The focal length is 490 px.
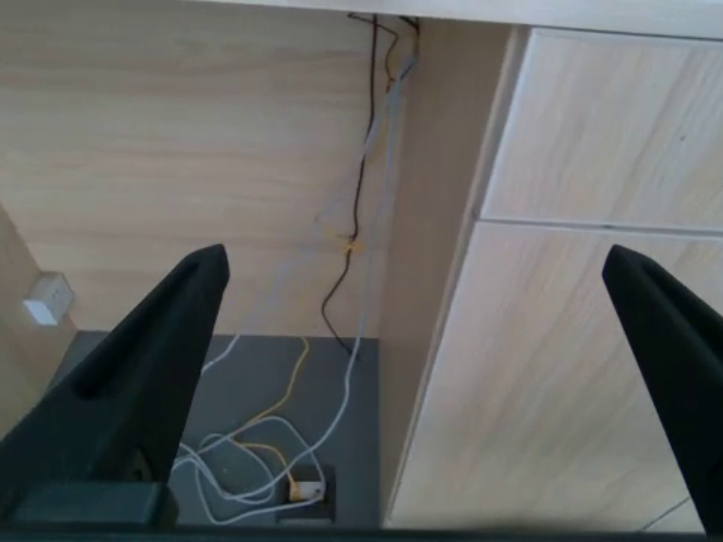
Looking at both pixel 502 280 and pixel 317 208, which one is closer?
pixel 502 280

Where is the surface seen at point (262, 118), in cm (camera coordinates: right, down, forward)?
(-15.4, -24.1, 83.1)

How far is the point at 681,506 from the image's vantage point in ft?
2.33

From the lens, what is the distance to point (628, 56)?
264 millimetres

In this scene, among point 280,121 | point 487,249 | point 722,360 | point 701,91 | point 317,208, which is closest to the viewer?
point 722,360

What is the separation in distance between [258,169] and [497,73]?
655 mm

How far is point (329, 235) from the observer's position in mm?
994

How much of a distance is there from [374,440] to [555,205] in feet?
2.73

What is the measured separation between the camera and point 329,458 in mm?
1033

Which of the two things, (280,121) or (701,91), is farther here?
(280,121)

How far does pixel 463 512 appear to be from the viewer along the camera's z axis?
2.440ft

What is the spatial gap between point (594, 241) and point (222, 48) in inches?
24.50

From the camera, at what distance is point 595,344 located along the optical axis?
441 millimetres

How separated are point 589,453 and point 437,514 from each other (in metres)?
0.26

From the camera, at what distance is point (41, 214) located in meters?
1.00

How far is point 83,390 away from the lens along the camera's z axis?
0.284 ft

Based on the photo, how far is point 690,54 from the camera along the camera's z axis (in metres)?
0.26

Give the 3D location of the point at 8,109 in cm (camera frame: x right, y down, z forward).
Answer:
(-55.7, -25.6, 84.9)

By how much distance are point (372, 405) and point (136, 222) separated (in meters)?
0.60

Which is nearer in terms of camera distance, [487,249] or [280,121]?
[487,249]

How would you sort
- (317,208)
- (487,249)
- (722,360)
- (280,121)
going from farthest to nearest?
(317,208), (280,121), (487,249), (722,360)

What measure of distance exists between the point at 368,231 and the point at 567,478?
1.756 ft

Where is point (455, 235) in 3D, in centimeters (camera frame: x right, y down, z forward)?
(7.5, -2.6, 39.9)
